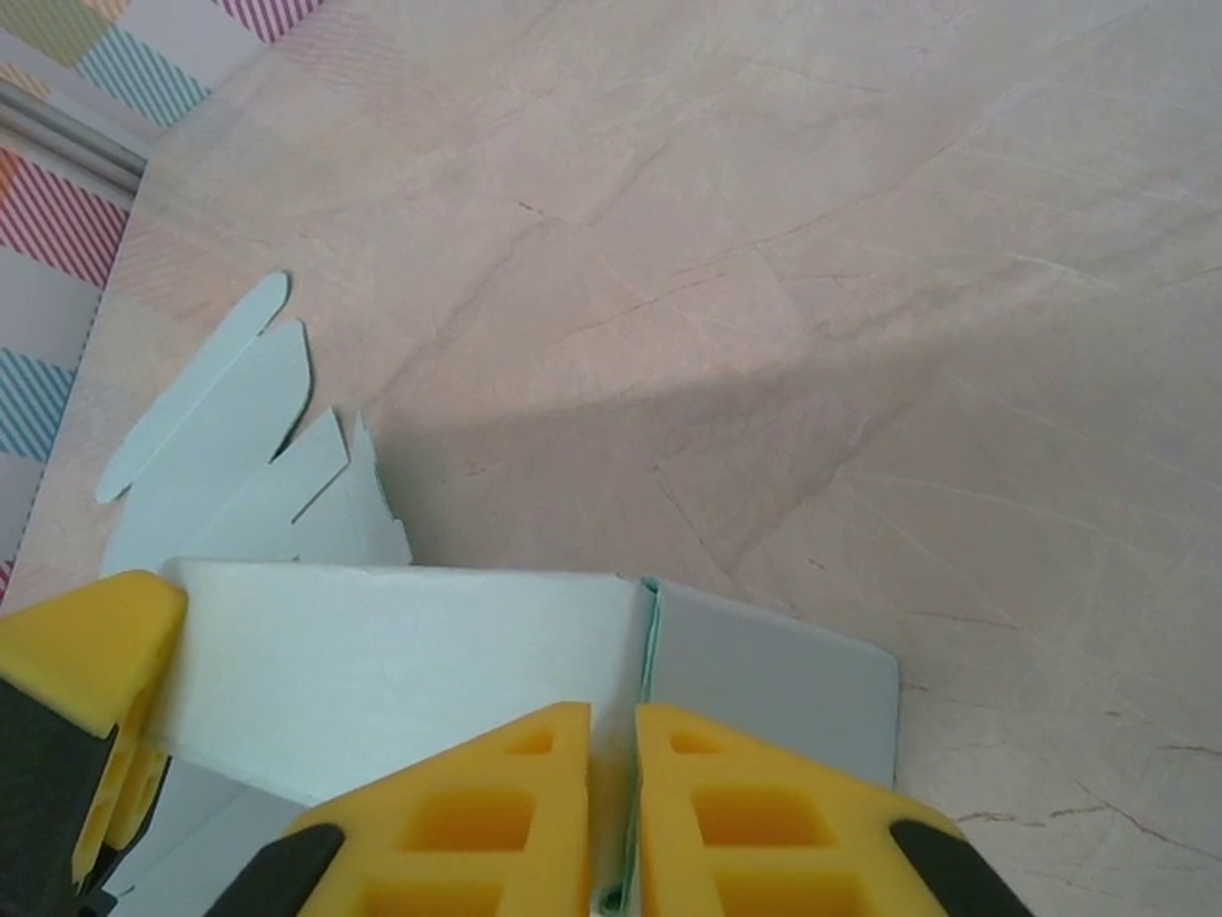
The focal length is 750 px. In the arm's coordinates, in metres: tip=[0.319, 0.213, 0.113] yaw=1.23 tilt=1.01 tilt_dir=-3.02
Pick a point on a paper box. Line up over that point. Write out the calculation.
Paper box: at (401, 669)
Spot straight below the gripper: (848, 757)
Offset right in the picture: about -0.043 m
Offset up in the picture: about 0.012 m
Picture right, in the arm's axes = (cos(yaw), sin(yaw)) = (cos(1.23), sin(1.23)) = (0.334, 0.942)
Picture up, in the arm's axes = (-sin(yaw), cos(yaw)) = (-0.942, 0.334)
Move = offset right * picture right + offset up * picture up = -0.043 * (0.334, 0.942) + 0.012 * (-0.942, 0.334) = (-0.026, -0.036) m
New position = tip + move = (0.319, 0.213) + (-0.026, -0.036) = (0.293, 0.177) m
Distance to move = sqrt((-0.026)^2 + (-0.036)^2) = 0.044 m
Already lined up (within 0.02 m)? 0.044 >= 0.02, so no
